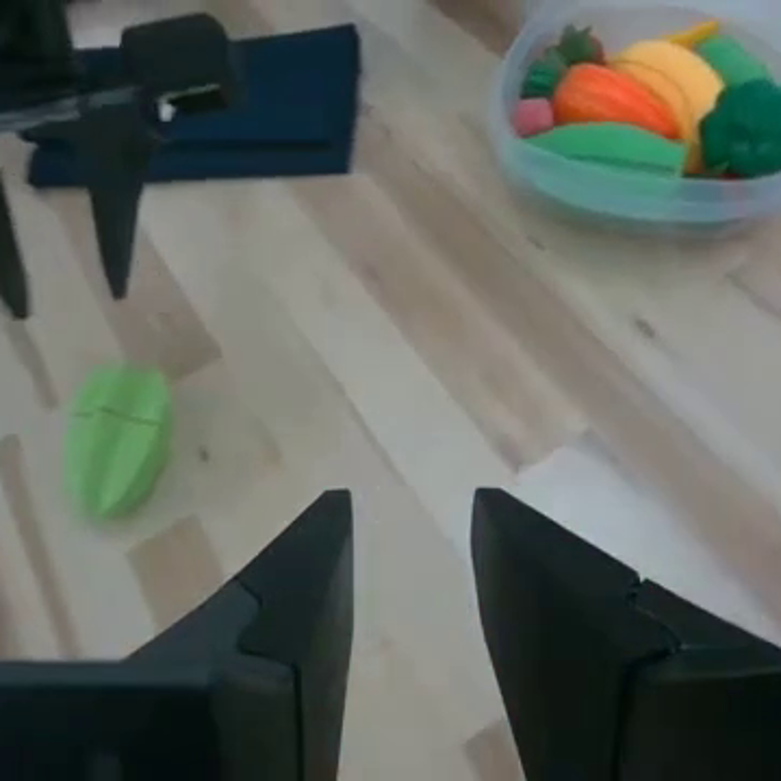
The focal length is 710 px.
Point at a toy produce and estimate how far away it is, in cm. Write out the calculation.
Position in the image: (597, 96)
Edge pixels: (559, 91), (668, 106)
Size in pixels = sqrt((668 - 559)^2 + (106 - 91)^2) = 110 px
True size ≈ 5.9 cm
Depth = focal length * true size / size in pixels = 710 * 5.9 / 110 = 38.1 cm
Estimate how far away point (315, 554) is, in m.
0.081
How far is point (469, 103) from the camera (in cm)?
45.9
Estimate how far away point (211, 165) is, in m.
0.458
